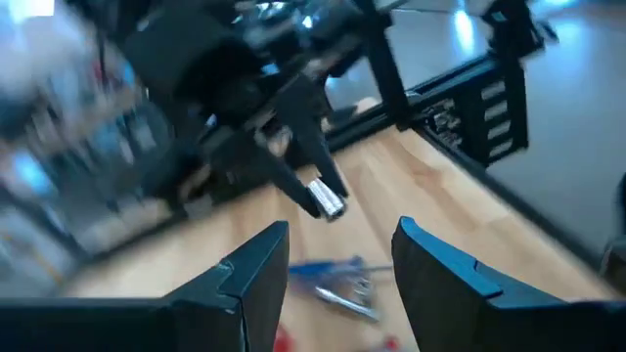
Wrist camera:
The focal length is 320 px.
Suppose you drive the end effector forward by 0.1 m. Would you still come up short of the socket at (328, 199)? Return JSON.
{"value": false}

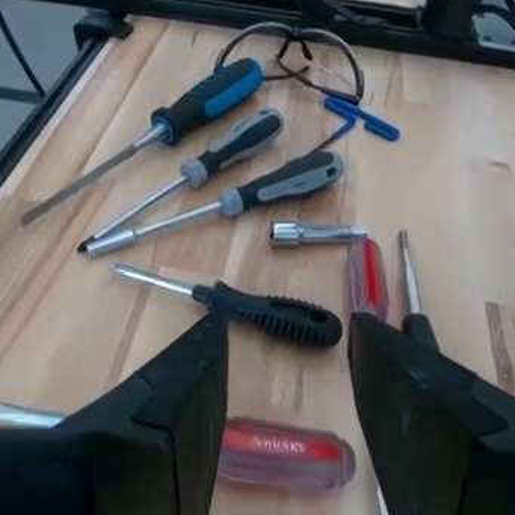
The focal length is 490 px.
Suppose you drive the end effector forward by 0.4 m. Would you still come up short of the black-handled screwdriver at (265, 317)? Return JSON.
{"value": false}

